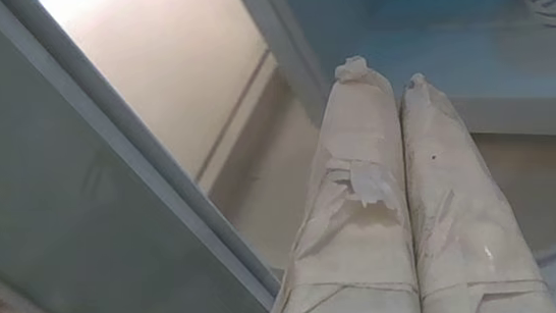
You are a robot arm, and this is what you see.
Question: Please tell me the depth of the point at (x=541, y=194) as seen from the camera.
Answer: Its depth is about 407 millimetres.

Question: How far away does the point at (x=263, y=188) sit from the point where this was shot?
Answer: Roughly 520 millimetres from the viewpoint.

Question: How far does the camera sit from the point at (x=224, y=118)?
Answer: It's about 557 millimetres away.

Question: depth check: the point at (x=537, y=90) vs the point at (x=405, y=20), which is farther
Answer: The point at (x=405, y=20) is farther.

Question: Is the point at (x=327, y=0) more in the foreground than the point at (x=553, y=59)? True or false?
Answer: False.

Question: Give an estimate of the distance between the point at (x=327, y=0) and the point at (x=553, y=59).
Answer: About 164 millimetres.

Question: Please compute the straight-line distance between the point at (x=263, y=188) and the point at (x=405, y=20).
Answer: Around 169 millimetres, point to point.

